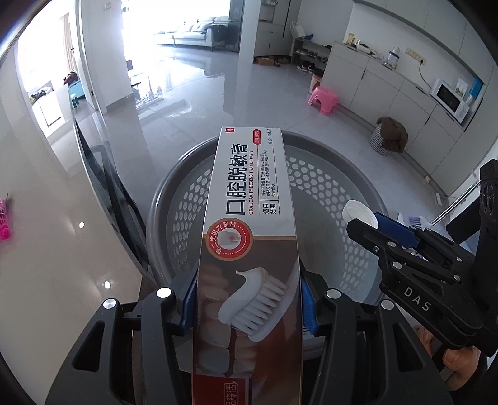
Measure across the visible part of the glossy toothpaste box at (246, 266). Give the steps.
Physical span ≈ 5.0 cm
Opposite edges: (198, 265), (298, 268)
Apparent span = √((298 − 198)² + (268 − 265)²) = 100 px
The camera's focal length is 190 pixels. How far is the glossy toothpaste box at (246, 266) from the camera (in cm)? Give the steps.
Depth = focal length × physical span ÷ apparent span = 190 × 5.0 ÷ 100 = 9.5 cm
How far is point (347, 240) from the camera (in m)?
0.240
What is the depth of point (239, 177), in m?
0.119
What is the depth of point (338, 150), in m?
1.425
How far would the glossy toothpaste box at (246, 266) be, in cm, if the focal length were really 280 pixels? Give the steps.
Depth = focal length × physical span ÷ apparent span = 280 × 5.0 ÷ 100 = 14.0 cm
